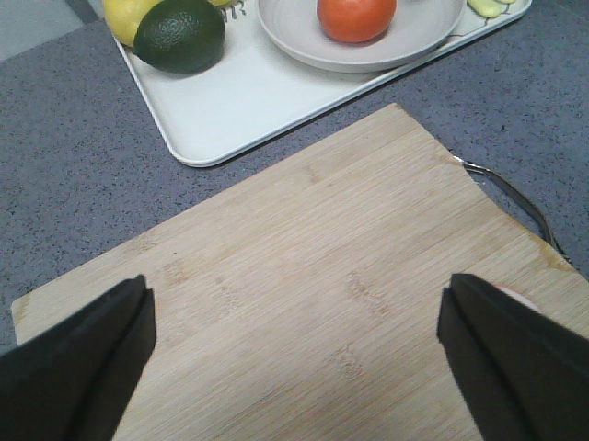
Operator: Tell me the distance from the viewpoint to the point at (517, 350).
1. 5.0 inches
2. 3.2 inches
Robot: 2
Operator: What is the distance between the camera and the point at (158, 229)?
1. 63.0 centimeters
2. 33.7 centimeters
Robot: 2
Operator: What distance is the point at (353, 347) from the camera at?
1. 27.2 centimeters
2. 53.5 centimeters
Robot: 1
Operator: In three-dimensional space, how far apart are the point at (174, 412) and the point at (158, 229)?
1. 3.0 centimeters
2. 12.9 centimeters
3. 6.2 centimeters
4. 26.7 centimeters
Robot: 2
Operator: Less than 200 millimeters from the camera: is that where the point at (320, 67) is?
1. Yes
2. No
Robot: 2
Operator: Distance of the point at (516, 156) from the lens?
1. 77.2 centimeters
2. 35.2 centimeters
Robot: 2
